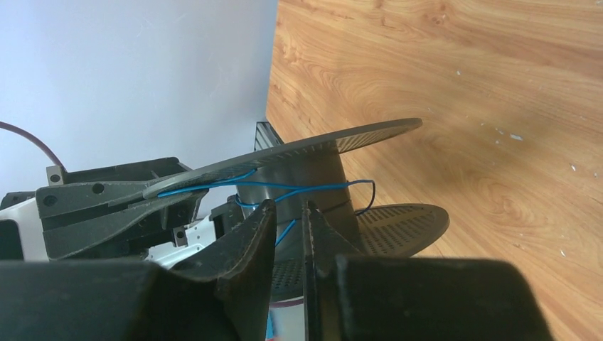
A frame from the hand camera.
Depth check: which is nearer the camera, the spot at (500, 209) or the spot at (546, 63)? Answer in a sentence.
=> I'd say the spot at (546, 63).
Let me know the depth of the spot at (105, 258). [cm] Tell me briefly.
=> Roughly 23.0 cm.
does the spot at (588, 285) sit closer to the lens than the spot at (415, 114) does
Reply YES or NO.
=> YES.
